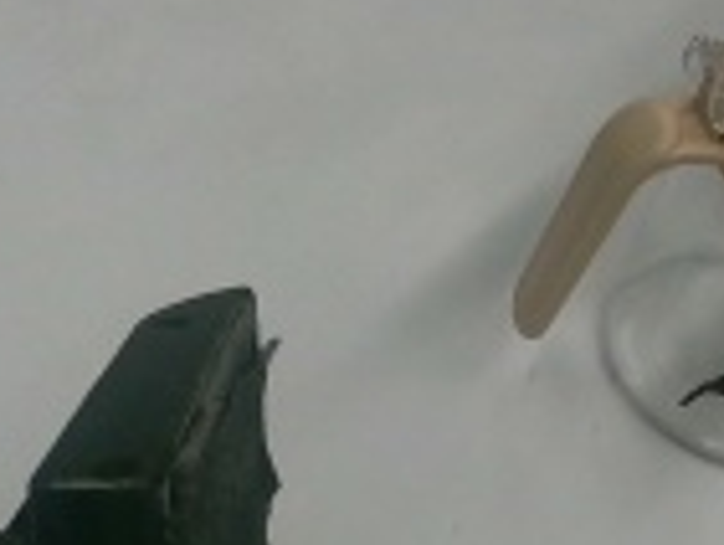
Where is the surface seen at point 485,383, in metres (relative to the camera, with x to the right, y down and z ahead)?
(0.033, 0.029, 0.293)

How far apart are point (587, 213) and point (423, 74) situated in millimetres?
136

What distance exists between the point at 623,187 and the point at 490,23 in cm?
17.2

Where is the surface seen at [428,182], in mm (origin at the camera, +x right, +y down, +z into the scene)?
(21, -26, 339)

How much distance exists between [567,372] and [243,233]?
0.096 m

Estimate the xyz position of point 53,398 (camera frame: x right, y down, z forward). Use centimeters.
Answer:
(-7.2, 3.0, 26.5)

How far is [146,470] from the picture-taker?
3.01 inches

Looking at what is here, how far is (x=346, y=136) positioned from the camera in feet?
1.135

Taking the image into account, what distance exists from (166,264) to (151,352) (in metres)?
0.205

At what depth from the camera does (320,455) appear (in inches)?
10.56

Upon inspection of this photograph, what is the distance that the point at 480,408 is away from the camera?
0.287 meters

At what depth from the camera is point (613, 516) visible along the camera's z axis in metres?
0.273

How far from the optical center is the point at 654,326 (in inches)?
12.49

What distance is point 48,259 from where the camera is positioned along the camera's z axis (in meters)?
0.292

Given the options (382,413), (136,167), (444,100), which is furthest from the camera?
(444,100)

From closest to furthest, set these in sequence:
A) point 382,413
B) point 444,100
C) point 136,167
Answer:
point 382,413
point 136,167
point 444,100

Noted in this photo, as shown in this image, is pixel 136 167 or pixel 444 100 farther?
pixel 444 100

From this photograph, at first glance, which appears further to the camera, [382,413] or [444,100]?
[444,100]

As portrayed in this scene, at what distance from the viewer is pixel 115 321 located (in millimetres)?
283

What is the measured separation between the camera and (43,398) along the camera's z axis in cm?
26.5

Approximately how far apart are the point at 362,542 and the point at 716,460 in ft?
0.335

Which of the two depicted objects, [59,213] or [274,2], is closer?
[59,213]

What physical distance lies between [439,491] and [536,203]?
11.1cm
